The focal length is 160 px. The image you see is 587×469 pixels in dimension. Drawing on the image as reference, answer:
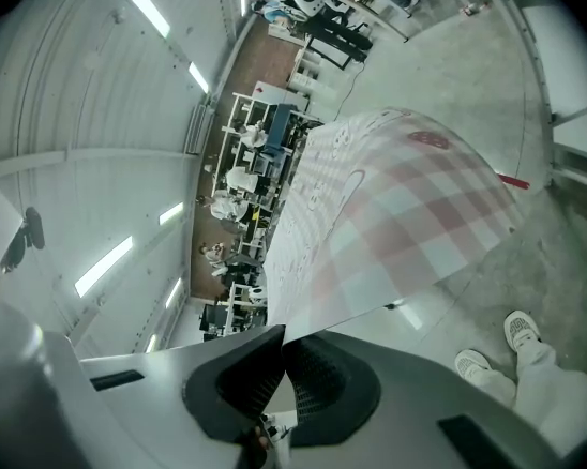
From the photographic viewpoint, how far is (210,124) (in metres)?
3.547

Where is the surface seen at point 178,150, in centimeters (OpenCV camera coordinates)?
(-260.3, -198.7, 300.6)

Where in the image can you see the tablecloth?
(404, 223)

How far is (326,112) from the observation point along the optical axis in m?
2.437

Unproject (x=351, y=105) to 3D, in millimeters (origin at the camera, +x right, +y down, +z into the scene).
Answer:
(728, -1599, 1669)

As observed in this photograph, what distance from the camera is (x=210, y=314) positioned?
292.5 centimetres

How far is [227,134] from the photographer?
3.636m

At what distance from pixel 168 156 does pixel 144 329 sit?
3976mm

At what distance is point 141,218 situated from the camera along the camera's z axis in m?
2.357

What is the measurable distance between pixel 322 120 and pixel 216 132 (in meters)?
2.854

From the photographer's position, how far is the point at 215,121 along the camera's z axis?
3.543m

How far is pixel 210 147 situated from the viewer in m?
3.783

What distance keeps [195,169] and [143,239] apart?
2498 mm

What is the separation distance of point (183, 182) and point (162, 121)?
184.8 centimetres

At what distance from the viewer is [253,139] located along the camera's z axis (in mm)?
2846
